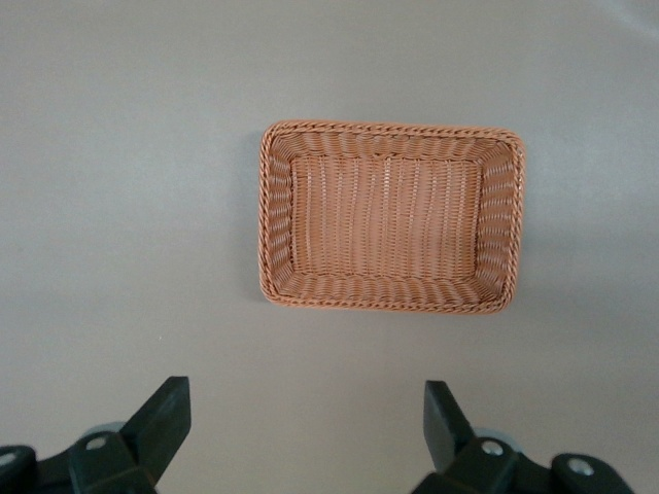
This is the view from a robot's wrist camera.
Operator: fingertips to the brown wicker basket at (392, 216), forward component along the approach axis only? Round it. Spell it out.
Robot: Forty-three centimetres
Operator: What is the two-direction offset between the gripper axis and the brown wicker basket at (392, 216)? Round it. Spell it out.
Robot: Ten centimetres right and eight centimetres up
